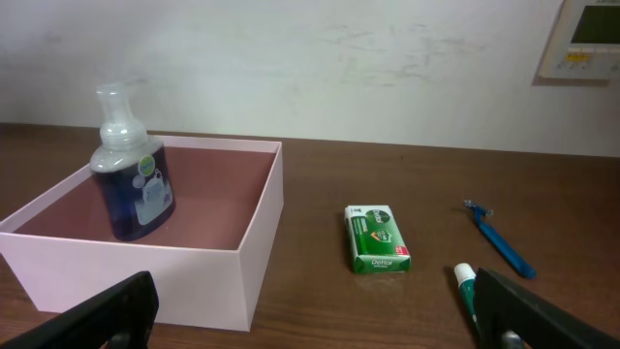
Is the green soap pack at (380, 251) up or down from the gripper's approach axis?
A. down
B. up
A
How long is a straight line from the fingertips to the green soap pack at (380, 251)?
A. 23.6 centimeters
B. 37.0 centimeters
A
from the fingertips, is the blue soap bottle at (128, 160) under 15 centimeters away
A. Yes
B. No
B
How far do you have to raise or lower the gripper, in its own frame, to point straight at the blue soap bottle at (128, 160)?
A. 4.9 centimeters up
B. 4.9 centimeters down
B
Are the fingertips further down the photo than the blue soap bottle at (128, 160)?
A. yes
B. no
A
